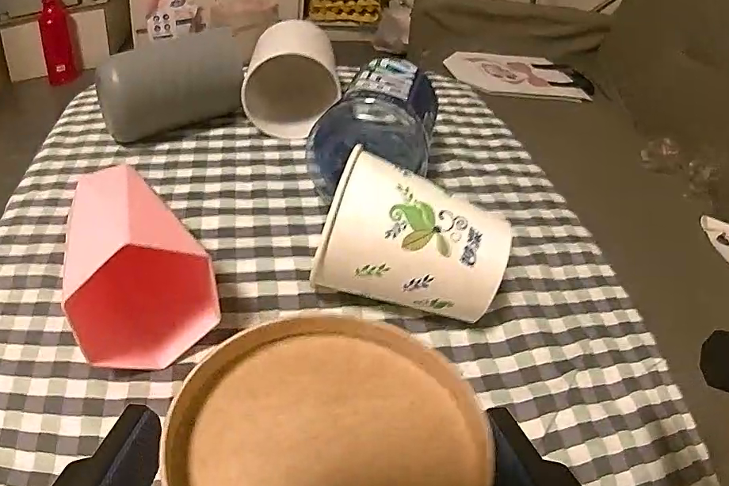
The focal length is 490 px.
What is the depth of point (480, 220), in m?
0.208
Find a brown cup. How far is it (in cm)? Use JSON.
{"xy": [327, 473], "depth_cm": 10.3}
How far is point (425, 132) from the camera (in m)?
0.269
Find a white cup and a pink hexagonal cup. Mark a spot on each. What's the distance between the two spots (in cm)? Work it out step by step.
White cup: at (398, 240), depth ≈ 20.2 cm
Pink hexagonal cup: at (138, 280), depth ≈ 18.0 cm
Offset in the image plane ≈ 10.4 cm
Depth offset = 20.2 − 18.0 = 2.2 cm
Total distance = √(offset in the image plane² + depth offset²) = √(10.4² + 2.2²) = 10.6 cm
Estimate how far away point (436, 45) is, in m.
1.052
